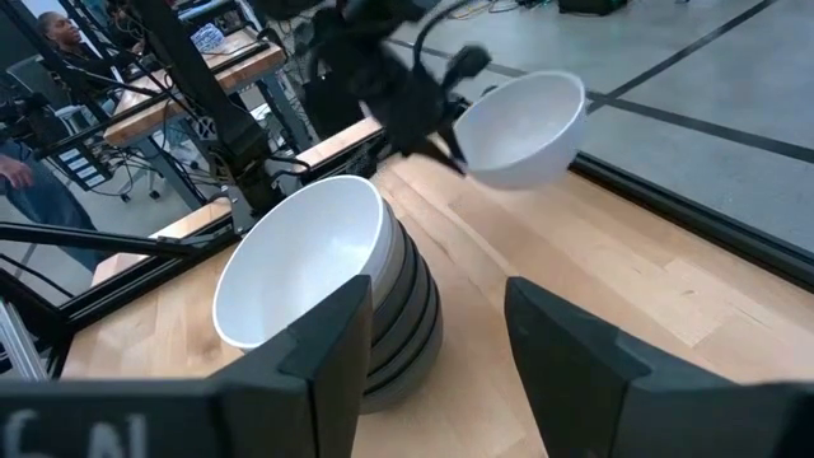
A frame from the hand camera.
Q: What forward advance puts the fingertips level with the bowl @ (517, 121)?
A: 39.0 cm
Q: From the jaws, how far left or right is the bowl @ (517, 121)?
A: right 11.7 cm
